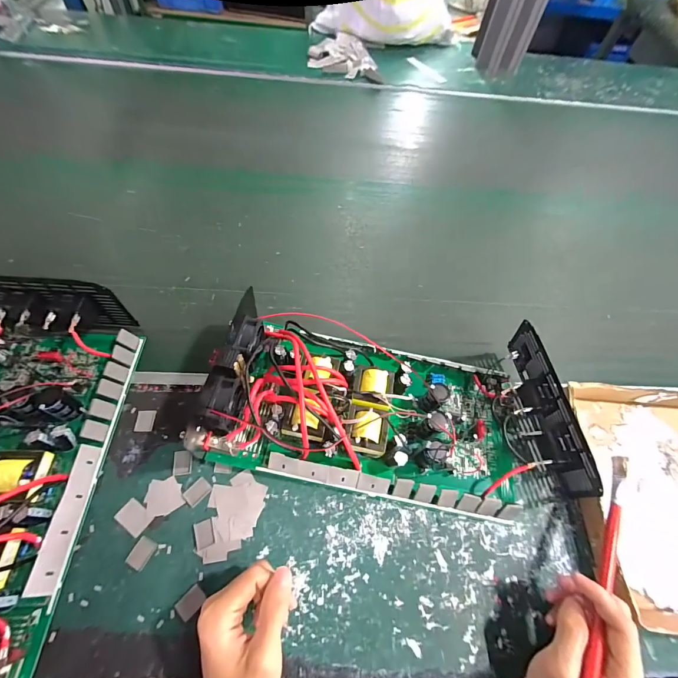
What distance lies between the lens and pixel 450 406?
0.419 m

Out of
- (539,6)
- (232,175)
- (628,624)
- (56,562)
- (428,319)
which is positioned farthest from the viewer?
(539,6)

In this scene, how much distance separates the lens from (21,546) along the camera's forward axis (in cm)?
30.7

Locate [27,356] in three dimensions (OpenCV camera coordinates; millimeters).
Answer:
(-376, 21, 413)

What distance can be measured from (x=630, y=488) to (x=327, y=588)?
1.176 feet

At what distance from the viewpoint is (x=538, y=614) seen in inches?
12.69

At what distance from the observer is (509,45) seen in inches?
34.99

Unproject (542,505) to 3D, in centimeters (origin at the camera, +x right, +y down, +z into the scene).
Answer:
(22.5, 18.4, 37.3)

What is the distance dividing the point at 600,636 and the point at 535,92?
1137mm

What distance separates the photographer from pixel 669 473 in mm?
396

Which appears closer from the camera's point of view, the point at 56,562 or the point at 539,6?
the point at 56,562

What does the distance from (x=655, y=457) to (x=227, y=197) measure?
2.602 feet

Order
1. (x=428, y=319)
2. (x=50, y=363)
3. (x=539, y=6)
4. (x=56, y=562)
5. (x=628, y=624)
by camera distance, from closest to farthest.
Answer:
(x=628, y=624) < (x=56, y=562) < (x=50, y=363) < (x=428, y=319) < (x=539, y=6)

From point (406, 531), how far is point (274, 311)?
0.321 metres

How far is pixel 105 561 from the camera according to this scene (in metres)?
0.321

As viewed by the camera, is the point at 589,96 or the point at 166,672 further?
the point at 589,96

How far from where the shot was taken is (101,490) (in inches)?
13.78

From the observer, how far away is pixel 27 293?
0.392 m

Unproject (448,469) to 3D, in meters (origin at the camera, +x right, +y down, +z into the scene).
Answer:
(0.120, 0.143, 0.370)

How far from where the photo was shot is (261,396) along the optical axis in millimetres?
359

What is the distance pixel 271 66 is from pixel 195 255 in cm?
57.0

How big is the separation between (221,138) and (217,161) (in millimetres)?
50
